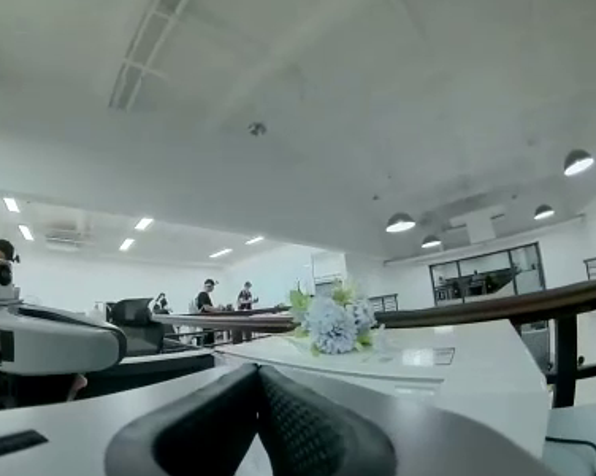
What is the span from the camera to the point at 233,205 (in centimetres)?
320.7

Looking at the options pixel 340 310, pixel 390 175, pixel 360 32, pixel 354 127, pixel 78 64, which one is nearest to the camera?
pixel 340 310

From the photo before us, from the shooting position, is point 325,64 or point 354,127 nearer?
point 325,64

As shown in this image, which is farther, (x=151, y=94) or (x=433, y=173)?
(x=433, y=173)

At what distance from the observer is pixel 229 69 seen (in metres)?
2.255

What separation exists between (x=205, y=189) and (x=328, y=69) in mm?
2115

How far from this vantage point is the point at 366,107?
120.27 inches

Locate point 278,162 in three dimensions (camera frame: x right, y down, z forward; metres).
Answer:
(-0.311, -1.241, 3.823)

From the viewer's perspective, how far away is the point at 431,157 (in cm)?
410.6

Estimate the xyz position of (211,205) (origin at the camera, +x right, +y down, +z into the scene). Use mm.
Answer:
(-1119, -431, 2958)

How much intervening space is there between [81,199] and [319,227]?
3.733 meters

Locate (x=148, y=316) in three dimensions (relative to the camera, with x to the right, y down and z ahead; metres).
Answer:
(-0.821, 0.438, 1.125)

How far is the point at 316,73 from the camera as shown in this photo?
2.530 metres

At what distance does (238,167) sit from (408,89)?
8.423ft

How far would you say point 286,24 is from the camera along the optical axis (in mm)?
1922

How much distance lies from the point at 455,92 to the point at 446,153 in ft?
4.401

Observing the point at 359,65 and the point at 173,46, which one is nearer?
the point at 173,46

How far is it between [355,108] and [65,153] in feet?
11.646

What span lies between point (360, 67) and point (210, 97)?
72.14 inches

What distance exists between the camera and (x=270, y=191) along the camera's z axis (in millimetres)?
3676

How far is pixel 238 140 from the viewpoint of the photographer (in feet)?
10.794

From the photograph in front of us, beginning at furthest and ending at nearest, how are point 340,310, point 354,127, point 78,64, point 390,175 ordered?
point 390,175 > point 354,127 > point 78,64 > point 340,310

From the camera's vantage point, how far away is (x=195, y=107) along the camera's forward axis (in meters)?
2.599
